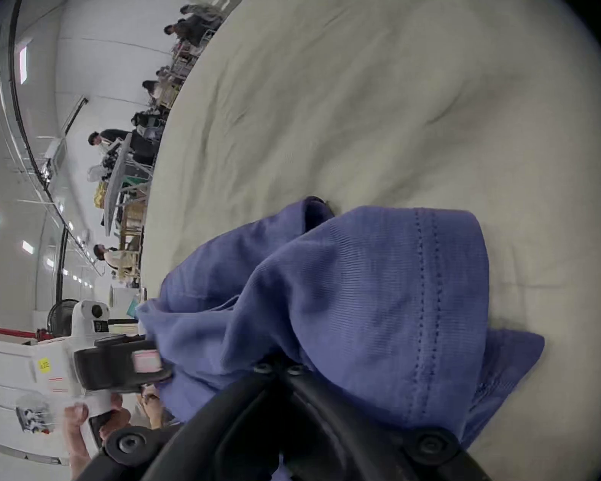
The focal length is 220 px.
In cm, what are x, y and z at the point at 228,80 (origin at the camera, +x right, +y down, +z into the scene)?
(-10.3, -25.1, 26.5)

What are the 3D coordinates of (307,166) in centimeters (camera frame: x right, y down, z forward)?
(0.4, -4.2, 11.8)

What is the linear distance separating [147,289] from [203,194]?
0.625 meters

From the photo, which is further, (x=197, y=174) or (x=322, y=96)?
(x=197, y=174)

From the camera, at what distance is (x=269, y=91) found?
0.164 meters

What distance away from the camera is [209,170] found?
0.239 m

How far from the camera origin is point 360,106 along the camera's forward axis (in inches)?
3.93

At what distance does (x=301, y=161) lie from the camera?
12.2 centimetres

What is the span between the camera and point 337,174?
0.108 metres

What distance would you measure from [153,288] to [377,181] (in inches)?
26.19

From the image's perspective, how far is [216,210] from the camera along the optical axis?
20.4 centimetres

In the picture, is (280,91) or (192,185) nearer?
(280,91)

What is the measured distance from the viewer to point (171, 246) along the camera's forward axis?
34.6cm

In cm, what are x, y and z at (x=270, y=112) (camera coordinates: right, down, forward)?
(-2.3, -10.5, 15.7)

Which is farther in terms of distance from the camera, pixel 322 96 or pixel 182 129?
pixel 182 129

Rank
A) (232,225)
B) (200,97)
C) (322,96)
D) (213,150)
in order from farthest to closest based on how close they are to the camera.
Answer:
(200,97) → (213,150) → (232,225) → (322,96)

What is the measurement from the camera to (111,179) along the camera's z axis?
855mm

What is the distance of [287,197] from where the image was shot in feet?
0.434

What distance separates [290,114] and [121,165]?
4.855ft

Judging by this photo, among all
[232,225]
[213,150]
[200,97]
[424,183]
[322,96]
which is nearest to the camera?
[424,183]

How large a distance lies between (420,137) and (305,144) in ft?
0.213

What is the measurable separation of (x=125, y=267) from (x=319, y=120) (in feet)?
14.721

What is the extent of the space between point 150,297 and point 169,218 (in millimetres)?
358
